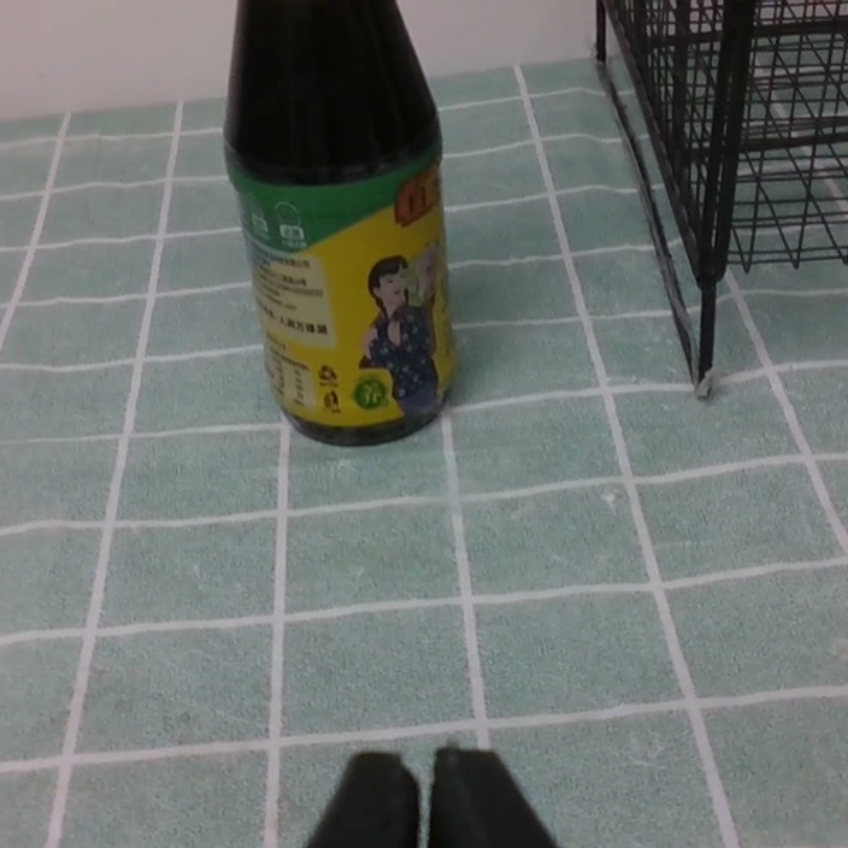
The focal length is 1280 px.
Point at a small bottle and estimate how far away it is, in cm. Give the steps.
Position in the image: (328, 104)
Endpoints: (241, 226), (441, 214)
Span in the image = √((441 − 241)² + (226 − 214)²) = 200 px
Physical span ≈ 5.3 cm
Distance = focal length × physical span ÷ span in the image = 1280 × 5.3 ÷ 200 = 33.9 cm
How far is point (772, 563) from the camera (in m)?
0.326
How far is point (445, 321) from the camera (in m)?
0.366
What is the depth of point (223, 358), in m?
0.412
